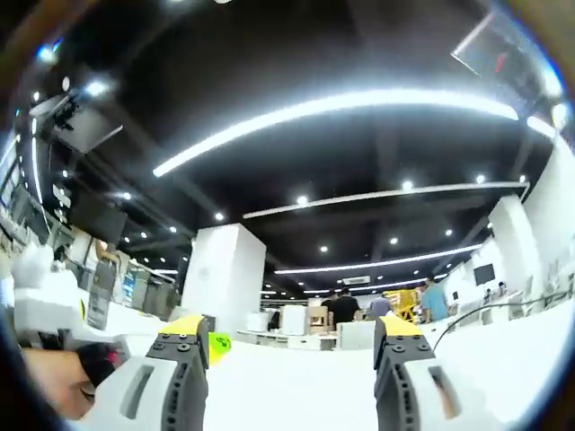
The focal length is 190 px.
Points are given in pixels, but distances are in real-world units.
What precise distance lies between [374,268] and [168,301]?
833.9cm

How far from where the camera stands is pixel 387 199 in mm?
3055

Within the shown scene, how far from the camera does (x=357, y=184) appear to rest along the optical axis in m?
2.890

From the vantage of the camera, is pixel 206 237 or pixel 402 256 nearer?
pixel 206 237

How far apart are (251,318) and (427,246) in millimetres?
4639

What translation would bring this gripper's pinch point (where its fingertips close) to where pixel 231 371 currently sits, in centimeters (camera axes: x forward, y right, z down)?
(23.9, -16.1, 30.6)

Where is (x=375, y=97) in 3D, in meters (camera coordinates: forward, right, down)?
(1.197, 0.715, -1.111)

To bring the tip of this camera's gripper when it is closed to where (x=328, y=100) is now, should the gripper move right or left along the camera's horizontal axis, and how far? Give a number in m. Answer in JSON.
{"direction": "right", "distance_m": 0.314}

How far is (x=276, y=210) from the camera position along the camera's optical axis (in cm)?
313.2

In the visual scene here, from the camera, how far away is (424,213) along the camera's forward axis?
10.456ft

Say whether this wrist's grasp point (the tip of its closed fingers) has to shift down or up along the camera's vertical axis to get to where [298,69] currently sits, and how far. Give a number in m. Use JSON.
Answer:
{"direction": "up", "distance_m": 1.719}

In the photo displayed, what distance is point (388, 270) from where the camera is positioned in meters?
5.351

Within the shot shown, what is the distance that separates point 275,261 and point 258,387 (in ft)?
16.546

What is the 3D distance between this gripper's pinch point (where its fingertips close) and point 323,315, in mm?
3140

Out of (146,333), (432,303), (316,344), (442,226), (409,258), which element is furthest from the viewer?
(409,258)

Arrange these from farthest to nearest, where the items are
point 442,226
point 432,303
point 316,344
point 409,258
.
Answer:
point 409,258 → point 442,226 → point 432,303 → point 316,344

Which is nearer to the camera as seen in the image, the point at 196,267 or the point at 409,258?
the point at 196,267

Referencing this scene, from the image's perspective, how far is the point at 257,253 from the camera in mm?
3589

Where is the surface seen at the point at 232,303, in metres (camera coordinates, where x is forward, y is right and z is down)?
(2.678, -0.890, 1.140)

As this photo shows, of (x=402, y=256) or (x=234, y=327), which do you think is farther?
(x=402, y=256)

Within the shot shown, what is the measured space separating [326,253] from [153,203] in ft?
13.928

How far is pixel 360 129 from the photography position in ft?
6.781

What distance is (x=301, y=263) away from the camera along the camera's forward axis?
5.283 metres

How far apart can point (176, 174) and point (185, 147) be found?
637 mm

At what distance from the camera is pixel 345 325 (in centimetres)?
127.9

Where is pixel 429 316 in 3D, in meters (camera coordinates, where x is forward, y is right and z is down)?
(2.493, 2.548, 1.596)

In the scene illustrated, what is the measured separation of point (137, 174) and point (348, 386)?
3.896 m
